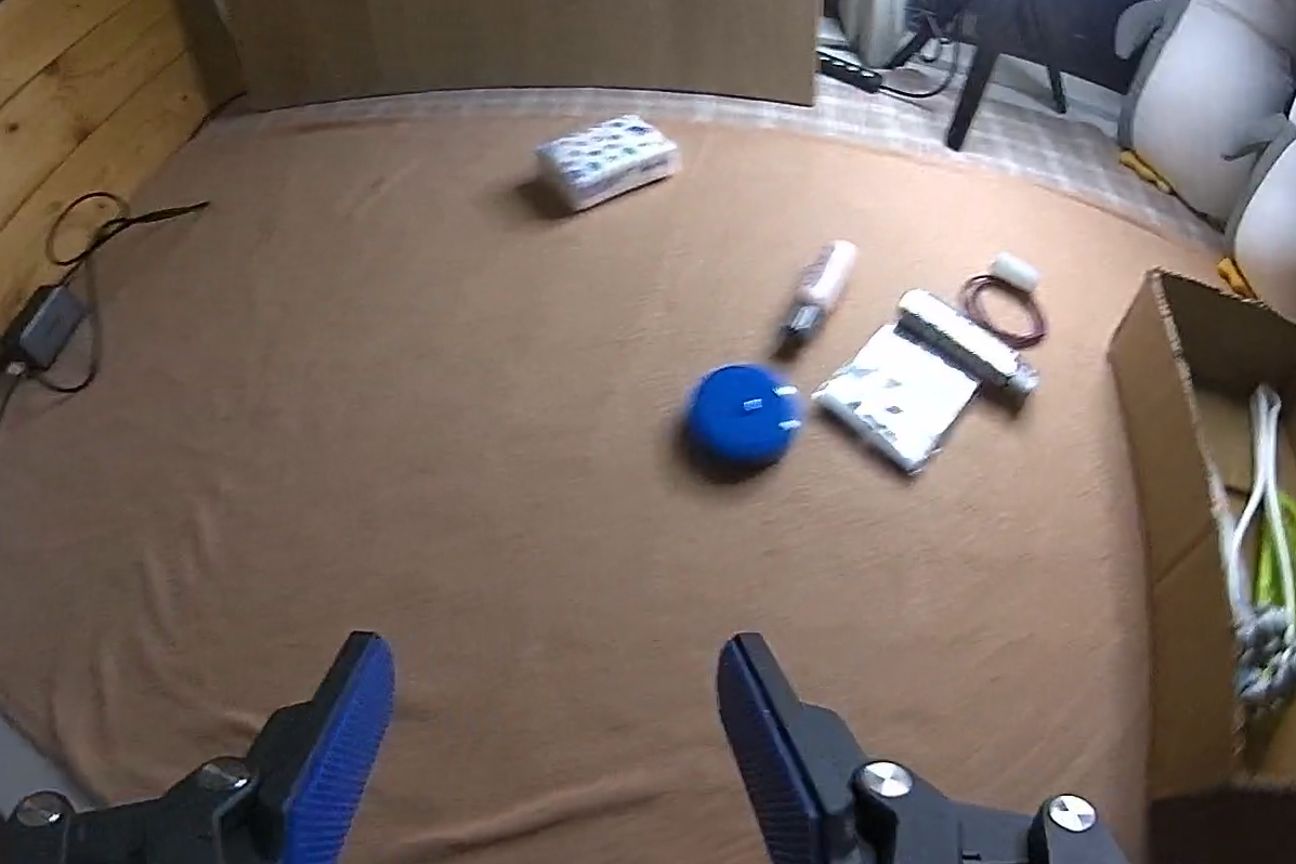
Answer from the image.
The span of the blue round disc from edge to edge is 2 inches.
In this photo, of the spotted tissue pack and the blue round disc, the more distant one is the spotted tissue pack.
